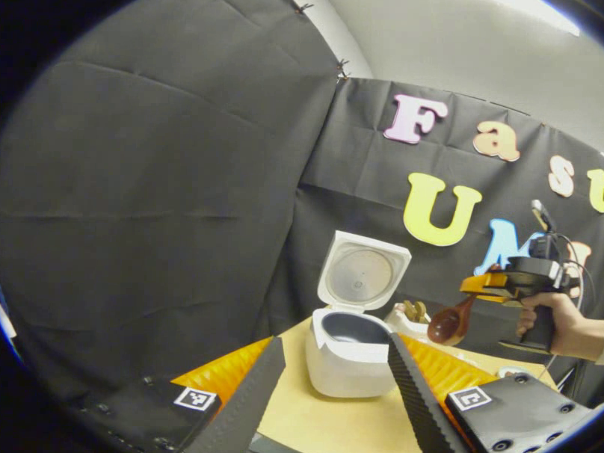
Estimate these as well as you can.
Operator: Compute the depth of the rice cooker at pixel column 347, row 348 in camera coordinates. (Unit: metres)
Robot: 0.458m
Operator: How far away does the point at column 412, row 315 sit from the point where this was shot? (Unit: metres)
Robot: 0.766m
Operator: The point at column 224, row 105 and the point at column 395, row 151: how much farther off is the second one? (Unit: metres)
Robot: 0.418m
